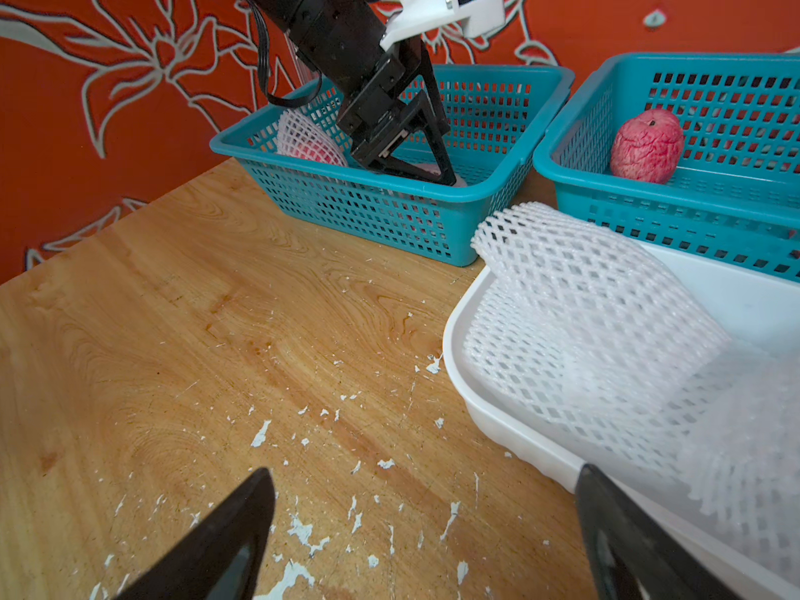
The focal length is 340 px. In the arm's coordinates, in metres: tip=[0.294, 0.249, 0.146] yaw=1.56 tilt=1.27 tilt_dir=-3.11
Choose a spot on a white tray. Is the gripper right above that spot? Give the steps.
White tray: pixel (503, 416)
Where the gripper would land: (458, 572)
Gap right in the image ~ 0.029 m
Gap up in the image ~ 0.050 m
Image right, in the arm's axes = (cos(yaw), sin(yaw)) = (cos(1.56), sin(1.56)) = (0.011, 1.000)
Image up, in the arm's axes = (-sin(yaw), cos(yaw)) = (-1.000, 0.011)
Move = gap right * image right + gap up * image up = 0.029 * (0.011, 1.000) + 0.050 * (-1.000, 0.011) = (-0.050, 0.030) m
Target = tip + move = (0.294, 0.249) + (-0.050, 0.030) = (0.244, 0.279) m
Length of the move = sqrt((-0.050)**2 + 0.030**2) = 0.058 m
Lined up (within 0.02 m)? 0.058 >= 0.02, so no
